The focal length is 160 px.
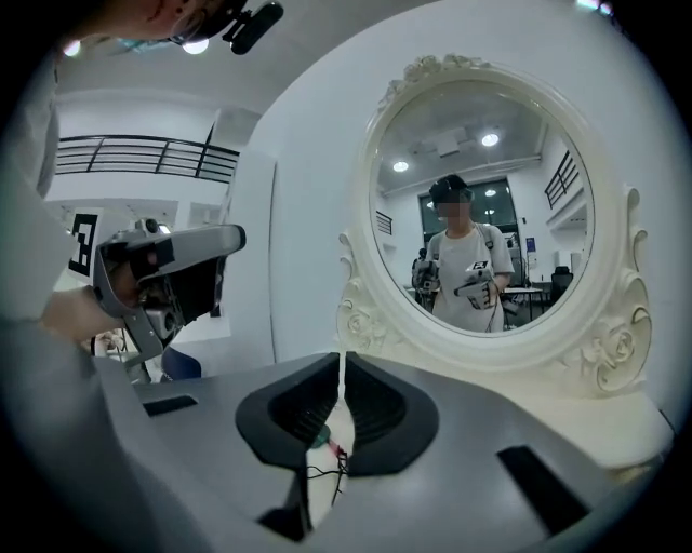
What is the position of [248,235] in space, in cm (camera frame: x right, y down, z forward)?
(-55.8, -21.5, 84.0)

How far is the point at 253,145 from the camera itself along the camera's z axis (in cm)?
168.0

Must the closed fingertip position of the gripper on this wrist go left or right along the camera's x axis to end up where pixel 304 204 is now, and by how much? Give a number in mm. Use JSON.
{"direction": "left", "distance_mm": 169}

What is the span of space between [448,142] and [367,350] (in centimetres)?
51.5

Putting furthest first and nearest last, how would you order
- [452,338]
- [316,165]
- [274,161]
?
[274,161] > [316,165] > [452,338]

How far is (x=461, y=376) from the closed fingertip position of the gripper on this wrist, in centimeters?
26.8

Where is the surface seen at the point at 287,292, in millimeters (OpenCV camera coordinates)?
(-289, 92, 774)

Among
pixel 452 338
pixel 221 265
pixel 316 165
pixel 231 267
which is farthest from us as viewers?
pixel 231 267

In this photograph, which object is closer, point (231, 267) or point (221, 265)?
point (221, 265)

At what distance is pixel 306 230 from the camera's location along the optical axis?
0.639 m

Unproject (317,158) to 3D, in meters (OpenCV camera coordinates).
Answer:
(-0.116, -0.473, 0.582)

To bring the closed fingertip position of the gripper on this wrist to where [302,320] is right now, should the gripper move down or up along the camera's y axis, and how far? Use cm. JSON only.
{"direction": "down", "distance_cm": 15.0}

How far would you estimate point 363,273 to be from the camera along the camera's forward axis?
1.201 ft

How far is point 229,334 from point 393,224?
966 mm

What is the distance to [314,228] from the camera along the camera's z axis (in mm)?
601

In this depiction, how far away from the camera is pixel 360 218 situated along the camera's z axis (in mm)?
386

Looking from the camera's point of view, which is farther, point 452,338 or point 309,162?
point 309,162

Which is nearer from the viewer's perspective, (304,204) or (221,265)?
(221,265)

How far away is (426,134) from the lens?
0.958 feet

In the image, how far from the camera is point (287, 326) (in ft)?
2.598

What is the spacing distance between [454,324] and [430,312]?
0.050m

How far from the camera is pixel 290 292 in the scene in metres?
0.749

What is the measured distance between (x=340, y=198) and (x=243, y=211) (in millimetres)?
670

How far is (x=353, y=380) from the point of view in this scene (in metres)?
0.090

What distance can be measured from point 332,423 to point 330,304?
0.345 m

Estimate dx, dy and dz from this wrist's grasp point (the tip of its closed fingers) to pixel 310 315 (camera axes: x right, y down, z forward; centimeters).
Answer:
(-13.1, 11.5, 52.0)

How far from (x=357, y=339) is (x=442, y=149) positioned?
486 millimetres
